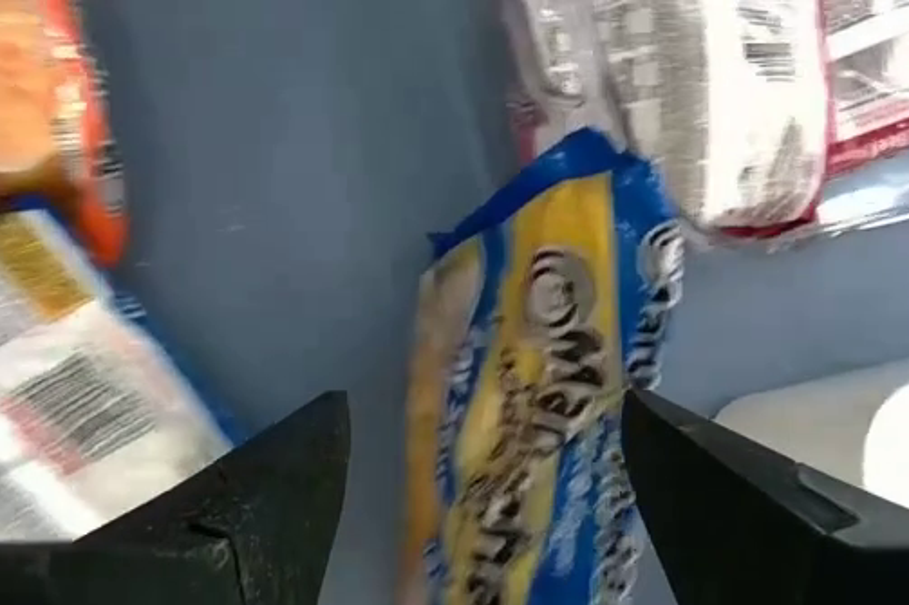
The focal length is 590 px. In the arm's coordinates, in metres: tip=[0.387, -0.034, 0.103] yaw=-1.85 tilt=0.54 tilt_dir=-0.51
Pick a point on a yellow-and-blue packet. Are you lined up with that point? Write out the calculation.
Yellow-and-blue packet: at (539, 434)
Spot straight below the gripper: (460, 424)
Error right in the picture ≈ 0.013 m
Error up in the picture ≈ -0.001 m
Picture right, in the arm's axes = (cos(yaw), sin(yaw)) = (cos(-1.85), sin(-1.85)) = (-0.276, -0.961)
Picture up, in the arm's axes = (-sin(yaw), cos(yaw)) = (0.961, -0.276)
Move = error right × picture right + error up × picture up = 0.013 × (-0.276, -0.961) + (-0.001) × (0.961, -0.276) = (-0.005, -0.012) m
Target = tip + move = (0.387, -0.034) + (-0.005, -0.012) = (0.382, -0.046) m
Length of the move = √((-0.005)² + (-0.012)²) = 0.013 m
Lined up (within 0.02 m)? 0.013 < 0.02, so yes
